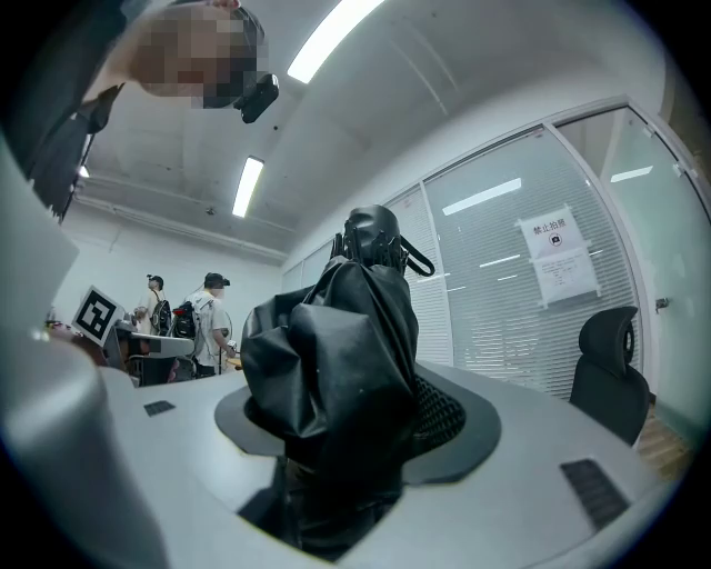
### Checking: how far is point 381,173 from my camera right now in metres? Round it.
1.7 m

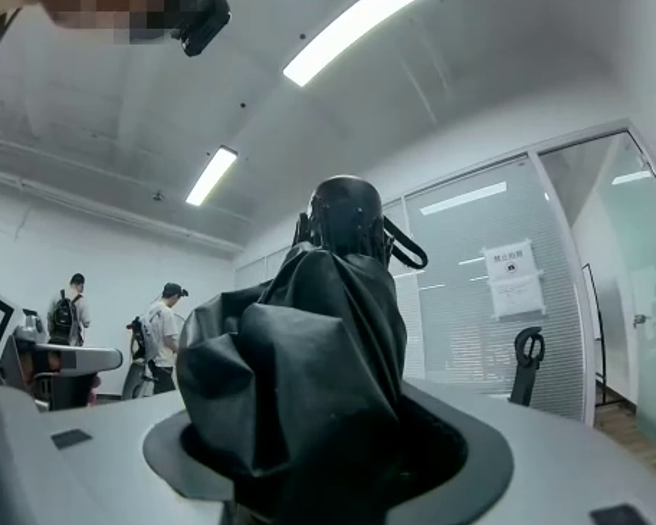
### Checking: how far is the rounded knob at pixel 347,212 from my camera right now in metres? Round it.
0.1 m

